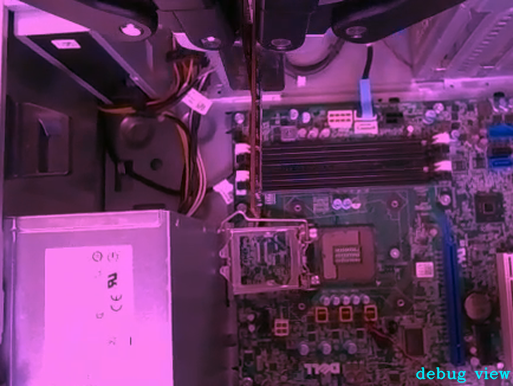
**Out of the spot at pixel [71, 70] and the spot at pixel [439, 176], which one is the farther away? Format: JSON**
{"estimate": "spot at pixel [439, 176]"}

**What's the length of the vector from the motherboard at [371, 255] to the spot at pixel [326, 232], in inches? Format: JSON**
{"estimate_in": 1.5}

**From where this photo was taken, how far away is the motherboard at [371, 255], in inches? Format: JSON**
{"estimate_in": 13.7}

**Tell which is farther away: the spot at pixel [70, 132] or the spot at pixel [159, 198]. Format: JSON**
{"estimate": "spot at pixel [159, 198]"}

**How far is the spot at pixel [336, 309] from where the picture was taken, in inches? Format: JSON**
{"estimate_in": 13.6}

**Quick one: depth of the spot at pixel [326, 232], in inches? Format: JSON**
{"estimate_in": 13.9}

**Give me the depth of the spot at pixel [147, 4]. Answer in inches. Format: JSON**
{"estimate_in": 4.1}

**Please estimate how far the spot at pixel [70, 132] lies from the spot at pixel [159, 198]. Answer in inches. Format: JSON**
{"estimate_in": 5.8}

